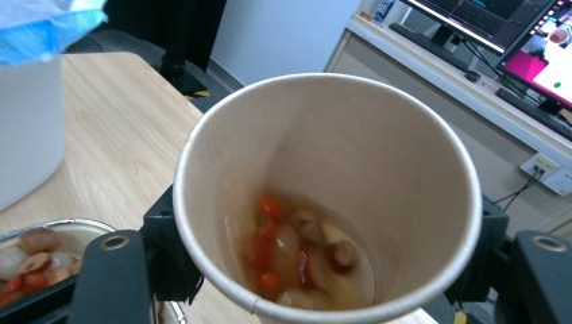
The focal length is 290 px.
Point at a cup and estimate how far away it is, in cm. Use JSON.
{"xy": [324, 188], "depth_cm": 13.6}
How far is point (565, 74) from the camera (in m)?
1.260
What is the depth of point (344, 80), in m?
0.096
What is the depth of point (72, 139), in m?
0.404
